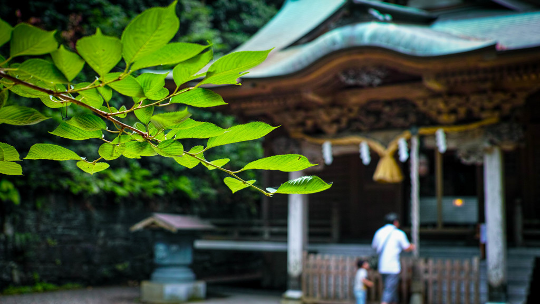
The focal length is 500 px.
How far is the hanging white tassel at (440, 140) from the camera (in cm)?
773.4
